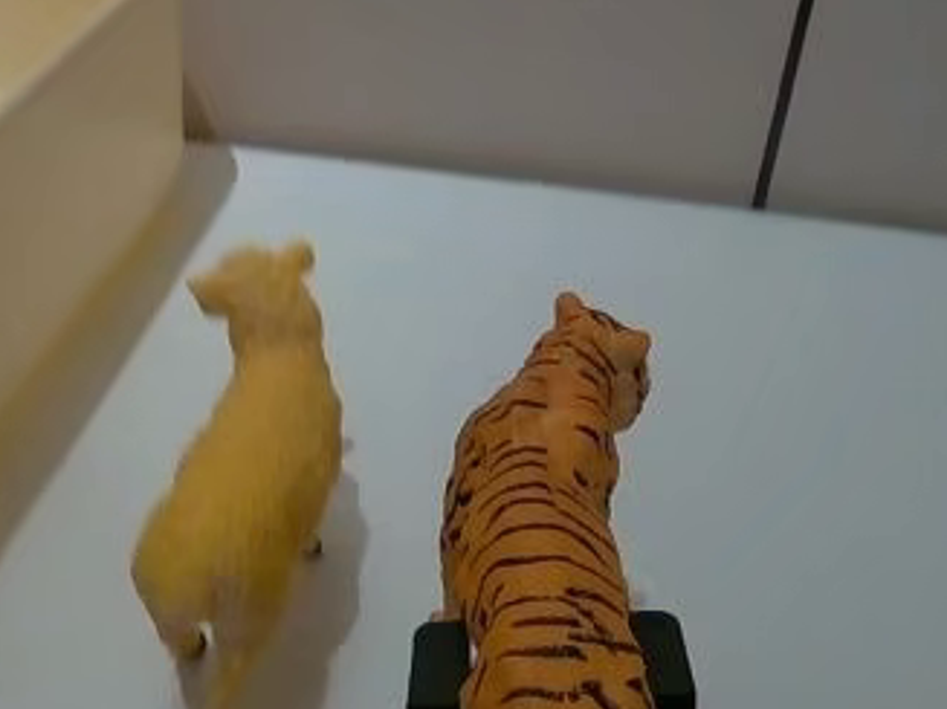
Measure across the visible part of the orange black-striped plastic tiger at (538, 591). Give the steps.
Physical span ~ 2.6 cm
Opposite edges: (444, 593), (627, 590)
Span in pixels = sqrt((627 - 444)**2 + (593 - 590)**2) = 183 px
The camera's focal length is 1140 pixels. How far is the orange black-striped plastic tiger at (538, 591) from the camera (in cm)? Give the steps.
Distance = focal length * physical span / span in pixels = 1140 * 2.6 / 183 = 16.2 cm
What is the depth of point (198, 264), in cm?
34.1
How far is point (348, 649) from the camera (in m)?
0.239
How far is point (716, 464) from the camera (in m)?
0.295
